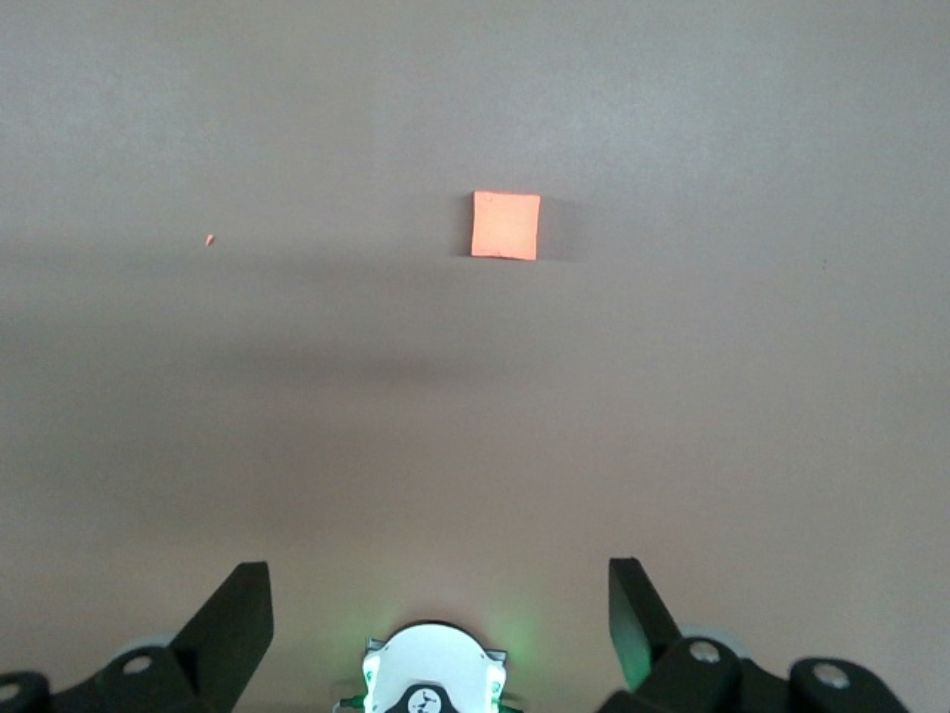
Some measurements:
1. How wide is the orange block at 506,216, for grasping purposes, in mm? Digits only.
59
